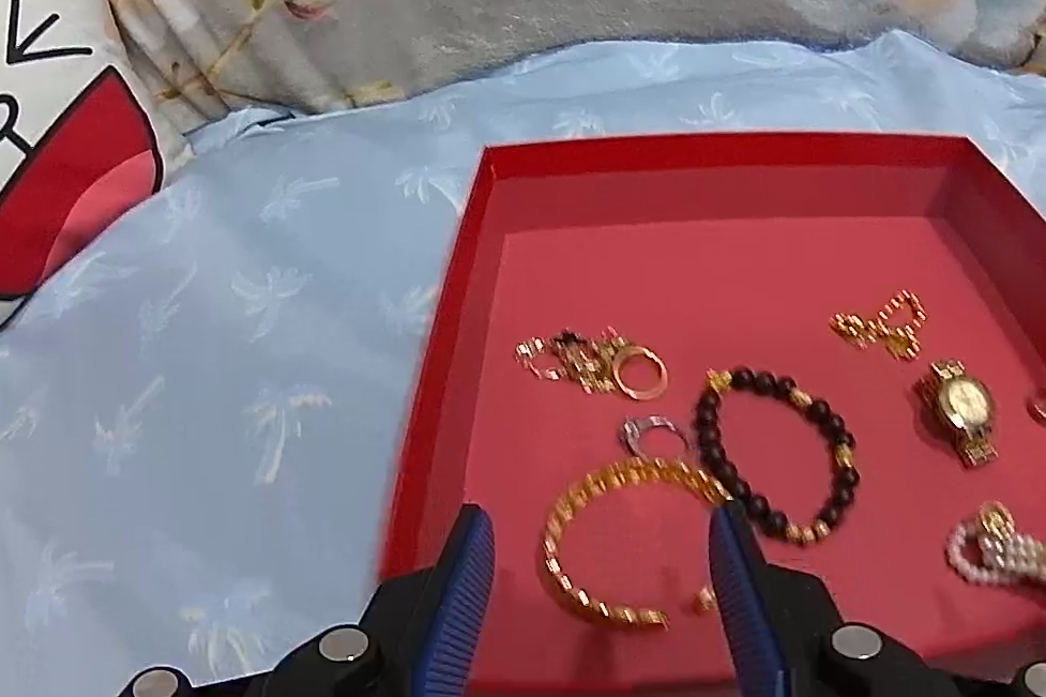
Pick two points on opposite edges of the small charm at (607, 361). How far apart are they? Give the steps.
Real span ≈ 6.0 cm
Edges: (515, 348), (667, 371)
Span in pixels = sqrt((667 - 515)^2 + (371 - 348)^2) = 154 px
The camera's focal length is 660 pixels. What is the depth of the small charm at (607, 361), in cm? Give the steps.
Depth = focal length * real span / span in pixels = 660 * 6.0 / 154 = 25.7 cm
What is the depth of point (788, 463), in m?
0.212
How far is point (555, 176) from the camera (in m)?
0.302
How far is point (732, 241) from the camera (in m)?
0.304
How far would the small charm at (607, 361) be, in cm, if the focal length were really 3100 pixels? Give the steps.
Depth = focal length * real span / span in pixels = 3100 * 6.0 / 154 = 120.8 cm
